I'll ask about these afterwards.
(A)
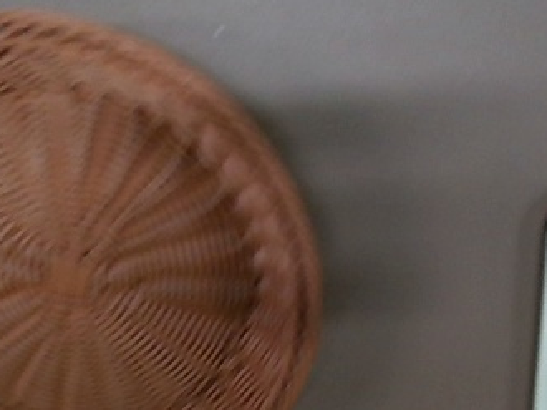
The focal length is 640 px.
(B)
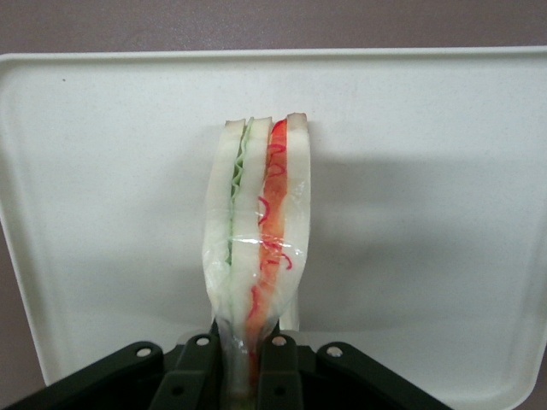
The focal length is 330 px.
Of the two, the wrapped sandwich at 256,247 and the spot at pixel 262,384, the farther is the wrapped sandwich at 256,247.
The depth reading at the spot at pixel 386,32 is 0.191 meters.
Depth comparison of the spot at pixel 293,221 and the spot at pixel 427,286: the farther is the spot at pixel 427,286.
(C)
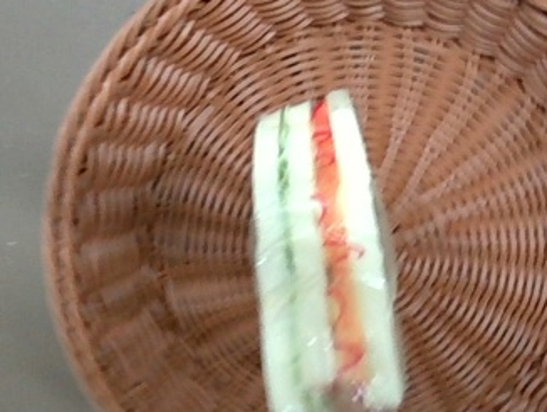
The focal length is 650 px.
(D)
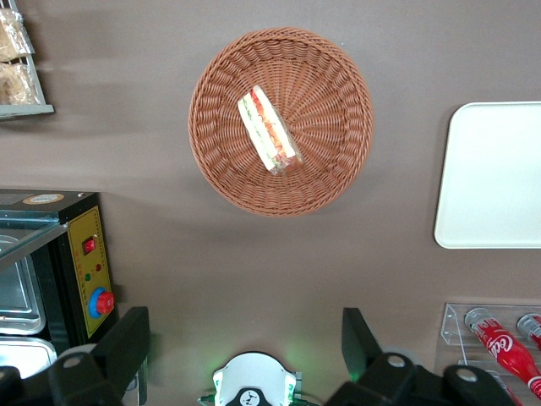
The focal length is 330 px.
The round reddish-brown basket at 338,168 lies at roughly 0.561 meters from the camera.
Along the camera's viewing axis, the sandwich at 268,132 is 0.480 meters out.
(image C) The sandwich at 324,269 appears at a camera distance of 0.248 meters.
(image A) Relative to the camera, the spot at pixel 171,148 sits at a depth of 0.368 meters.
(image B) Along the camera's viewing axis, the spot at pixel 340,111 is 0.204 meters out.
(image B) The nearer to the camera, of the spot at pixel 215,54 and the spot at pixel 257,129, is the spot at pixel 257,129.
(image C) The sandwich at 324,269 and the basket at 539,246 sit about 0.132 meters from each other.
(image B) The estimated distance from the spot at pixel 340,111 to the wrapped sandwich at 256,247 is 0.116 meters.
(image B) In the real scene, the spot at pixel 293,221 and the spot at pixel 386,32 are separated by 0.135 meters, point to point.
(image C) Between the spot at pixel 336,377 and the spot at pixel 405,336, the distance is 0.122 meters.
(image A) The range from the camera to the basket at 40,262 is 0.392 meters.
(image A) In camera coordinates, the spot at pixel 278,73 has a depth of 0.370 meters.
